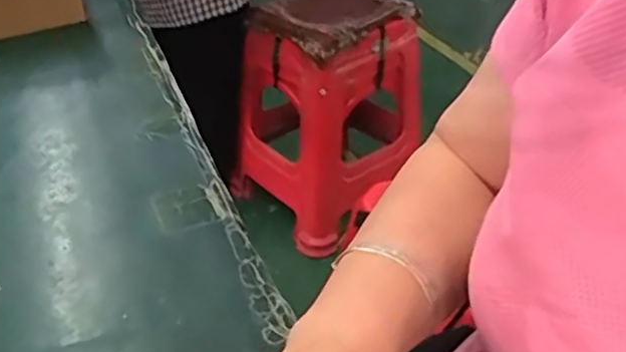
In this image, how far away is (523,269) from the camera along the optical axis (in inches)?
10.63

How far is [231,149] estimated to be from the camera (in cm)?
151.0

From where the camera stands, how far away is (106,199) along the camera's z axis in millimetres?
471

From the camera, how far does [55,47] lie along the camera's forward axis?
72.3 cm

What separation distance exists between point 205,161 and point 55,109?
0.185 meters

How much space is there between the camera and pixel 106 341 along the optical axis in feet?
1.176

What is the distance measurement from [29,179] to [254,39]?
989 mm

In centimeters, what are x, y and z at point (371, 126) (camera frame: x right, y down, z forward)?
(11.7, -10.5, 141.9)

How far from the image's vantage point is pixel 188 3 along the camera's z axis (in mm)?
1300

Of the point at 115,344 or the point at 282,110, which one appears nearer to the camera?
the point at 115,344

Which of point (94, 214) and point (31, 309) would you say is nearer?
point (31, 309)

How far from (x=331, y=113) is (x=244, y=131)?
0.750ft

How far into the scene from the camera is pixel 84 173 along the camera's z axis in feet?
1.633

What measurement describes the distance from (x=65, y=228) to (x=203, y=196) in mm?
109

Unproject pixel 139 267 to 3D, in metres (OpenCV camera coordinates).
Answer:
(-0.119, 0.063, 0.409)

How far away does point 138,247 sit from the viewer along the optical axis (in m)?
0.426

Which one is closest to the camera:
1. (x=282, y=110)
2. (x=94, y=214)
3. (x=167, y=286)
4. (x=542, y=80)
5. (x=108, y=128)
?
(x=542, y=80)

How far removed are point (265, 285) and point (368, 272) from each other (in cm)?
9.9

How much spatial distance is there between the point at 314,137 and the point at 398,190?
101.0 centimetres

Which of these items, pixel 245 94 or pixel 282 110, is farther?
pixel 282 110

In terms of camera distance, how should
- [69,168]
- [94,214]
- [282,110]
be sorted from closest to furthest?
[94,214], [69,168], [282,110]

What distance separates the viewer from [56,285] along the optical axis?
0.393 meters

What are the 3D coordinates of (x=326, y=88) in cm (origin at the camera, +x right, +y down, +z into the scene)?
(1.9, -17.9, 132.2)
